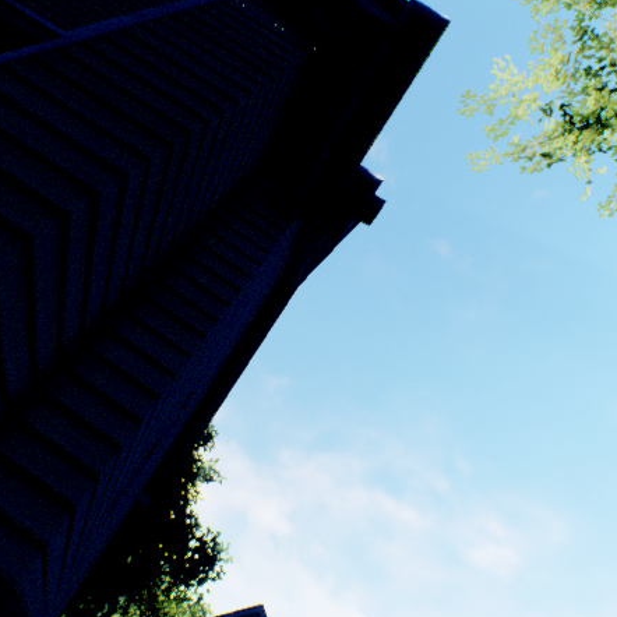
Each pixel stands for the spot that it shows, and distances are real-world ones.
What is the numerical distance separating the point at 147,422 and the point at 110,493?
105cm

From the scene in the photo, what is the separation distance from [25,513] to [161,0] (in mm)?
5985

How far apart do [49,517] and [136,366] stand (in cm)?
83

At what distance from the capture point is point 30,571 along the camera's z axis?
188 centimetres

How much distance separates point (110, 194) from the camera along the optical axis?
170cm

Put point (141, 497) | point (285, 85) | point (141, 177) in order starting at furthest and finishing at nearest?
point (141, 497) → point (285, 85) → point (141, 177)

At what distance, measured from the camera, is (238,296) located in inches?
127

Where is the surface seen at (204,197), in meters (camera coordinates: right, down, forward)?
(-0.72, -0.76, 2.93)

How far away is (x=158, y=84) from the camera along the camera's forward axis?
7.20 ft

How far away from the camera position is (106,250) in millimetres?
1986

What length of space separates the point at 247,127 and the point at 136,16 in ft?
3.08

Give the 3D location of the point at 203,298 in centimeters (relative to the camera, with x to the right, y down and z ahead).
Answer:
(-73, -8, 298)

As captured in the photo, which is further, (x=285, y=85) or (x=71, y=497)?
(x=285, y=85)

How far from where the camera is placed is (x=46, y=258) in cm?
154

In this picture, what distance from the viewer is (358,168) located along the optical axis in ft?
11.9

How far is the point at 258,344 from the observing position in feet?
36.0

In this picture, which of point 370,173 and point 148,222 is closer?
point 148,222

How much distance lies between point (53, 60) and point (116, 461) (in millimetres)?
2068

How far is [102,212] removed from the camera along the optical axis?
1.73m

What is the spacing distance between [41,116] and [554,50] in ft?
33.8

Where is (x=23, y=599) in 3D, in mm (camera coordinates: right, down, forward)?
(-1452, 1461, 2229)

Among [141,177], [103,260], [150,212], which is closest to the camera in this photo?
[141,177]

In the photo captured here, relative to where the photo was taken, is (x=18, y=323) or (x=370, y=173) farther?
(x=370, y=173)
